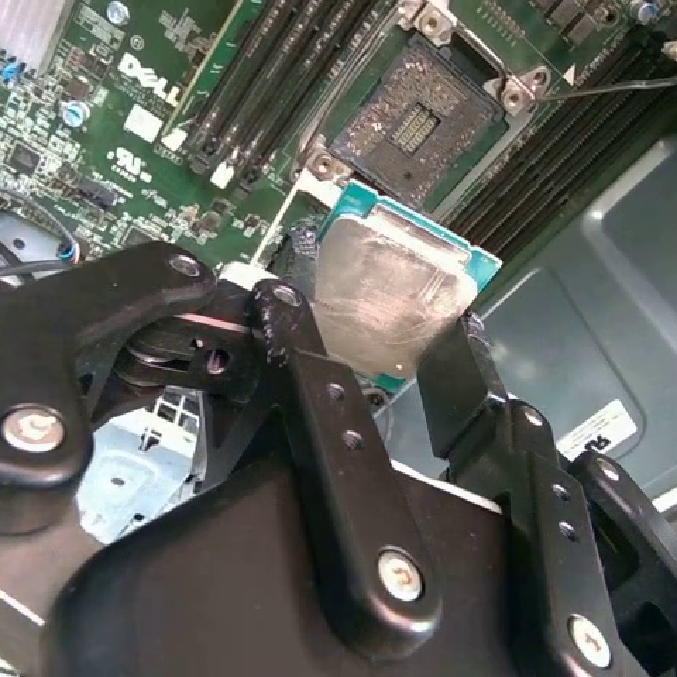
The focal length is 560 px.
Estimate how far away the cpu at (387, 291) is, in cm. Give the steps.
Physical size: about 3.9 cm
Opposite edges: (317, 251), (446, 325)
Size in pixels = sqrt((446 - 317)^2 + (325 - 251)^2) = 149 px
Distance = focal length * physical size / size in pixels = 560 * 3.9 / 149 = 14.7 cm
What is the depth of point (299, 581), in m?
0.063
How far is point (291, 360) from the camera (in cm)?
9.1
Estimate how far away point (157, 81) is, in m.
0.228
